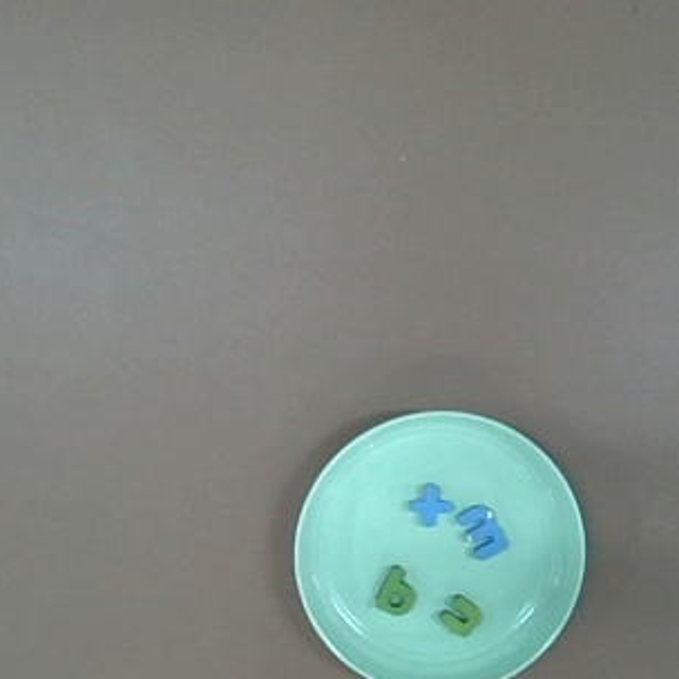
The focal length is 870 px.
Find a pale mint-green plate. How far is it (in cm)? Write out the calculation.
Position in the image: (360, 532)
Edge pixels: (338, 655), (542, 451)
Span in pixels = √((542 − 338)² + (655 − 451)²) = 288 px
Physical span ≈ 20.1 cm
Distance from the camera = focal length × physical span ÷ span in pixels = 870 × 20.1 ÷ 288 = 60.7 cm
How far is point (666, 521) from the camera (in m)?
0.63
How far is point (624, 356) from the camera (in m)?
0.61
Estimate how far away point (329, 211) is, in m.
0.60
